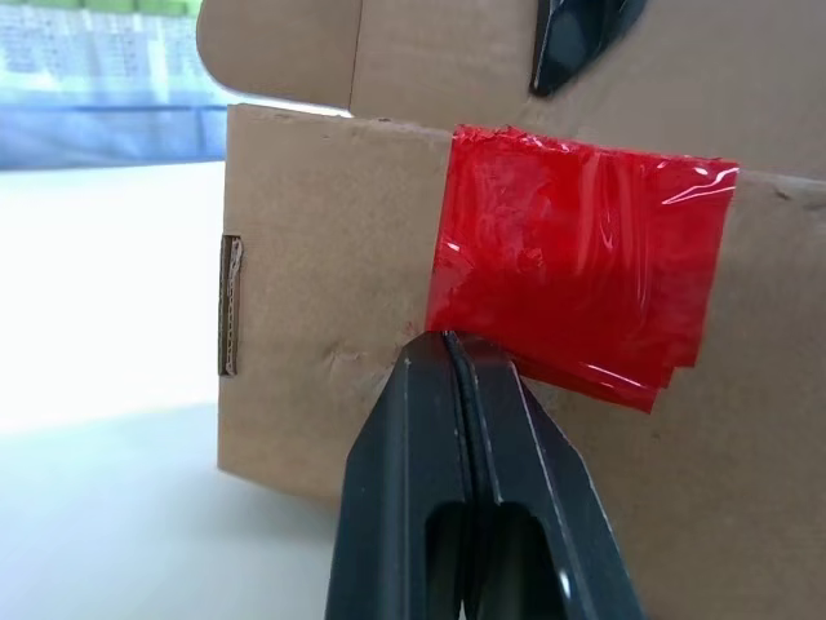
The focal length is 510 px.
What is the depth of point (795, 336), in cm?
8.4
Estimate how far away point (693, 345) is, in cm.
8.6
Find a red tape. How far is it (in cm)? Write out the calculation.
Position in the image: (574, 265)
Endpoints: (437, 248), (710, 289)
Size in pixels = √((710 − 437)² + (289 − 248)²) = 276 px
True size ≈ 4.7 cm
Distance from the camera = focal length × true size ÷ size in pixels = 510 × 4.7 ÷ 276 = 8.7 cm
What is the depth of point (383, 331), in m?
0.102
